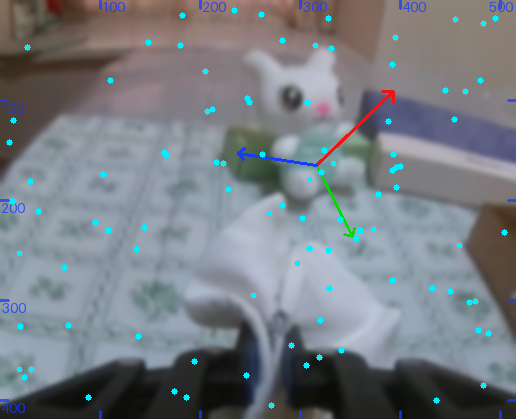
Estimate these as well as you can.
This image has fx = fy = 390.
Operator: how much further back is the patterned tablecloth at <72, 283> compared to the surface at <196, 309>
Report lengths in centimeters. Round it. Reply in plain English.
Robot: Something like 17 centimetres.
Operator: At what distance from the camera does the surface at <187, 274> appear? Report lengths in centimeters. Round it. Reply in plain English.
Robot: About 34 centimetres from the camera.
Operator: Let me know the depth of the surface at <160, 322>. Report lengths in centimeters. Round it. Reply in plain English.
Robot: The depth is 30 centimetres.
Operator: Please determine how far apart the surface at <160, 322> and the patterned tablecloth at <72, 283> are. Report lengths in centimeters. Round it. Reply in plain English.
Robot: The distance is about 9 centimetres.
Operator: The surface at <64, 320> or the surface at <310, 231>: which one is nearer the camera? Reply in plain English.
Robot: The closer one is the surface at <64, 320>.
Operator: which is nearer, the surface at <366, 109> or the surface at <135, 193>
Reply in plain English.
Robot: The surface at <135, 193> is closer.
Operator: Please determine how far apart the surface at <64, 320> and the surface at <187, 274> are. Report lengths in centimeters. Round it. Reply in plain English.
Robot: Just about 12 centimetres.
